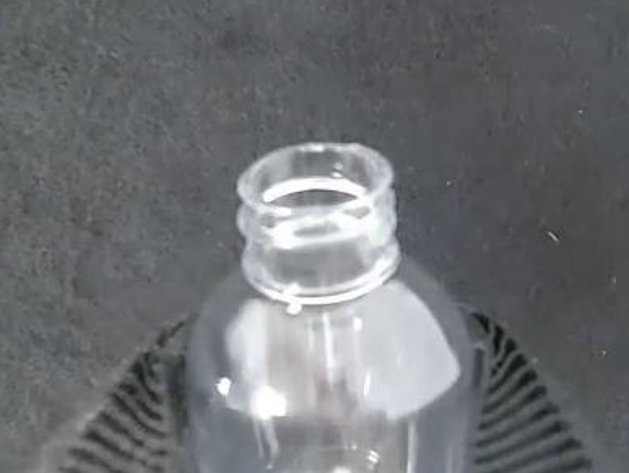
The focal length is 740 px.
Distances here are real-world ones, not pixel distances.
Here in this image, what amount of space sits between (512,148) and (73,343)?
13.1 centimetres

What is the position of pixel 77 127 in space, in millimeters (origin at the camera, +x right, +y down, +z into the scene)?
(-63, -29, 203)

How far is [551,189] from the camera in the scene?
196mm

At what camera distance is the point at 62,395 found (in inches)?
8.22

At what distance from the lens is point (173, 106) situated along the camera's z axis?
7.87 inches

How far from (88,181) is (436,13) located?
0.339 ft

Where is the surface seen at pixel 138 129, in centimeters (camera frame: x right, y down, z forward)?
(-4.7, -2.9, 20.1)

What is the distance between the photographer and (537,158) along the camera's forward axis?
0.196m

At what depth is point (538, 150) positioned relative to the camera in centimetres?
19.6

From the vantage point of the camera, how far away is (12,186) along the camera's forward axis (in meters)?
0.205

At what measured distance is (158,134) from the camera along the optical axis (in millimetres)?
201

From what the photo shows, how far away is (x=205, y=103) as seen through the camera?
0.199 m

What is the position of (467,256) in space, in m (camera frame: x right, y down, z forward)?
(0.041, 0.005, 0.198)

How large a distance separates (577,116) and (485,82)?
0.087 ft

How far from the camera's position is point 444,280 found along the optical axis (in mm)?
199

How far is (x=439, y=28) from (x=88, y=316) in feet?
0.402

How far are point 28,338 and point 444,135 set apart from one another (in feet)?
0.414

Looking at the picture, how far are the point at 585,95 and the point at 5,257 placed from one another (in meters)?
0.163
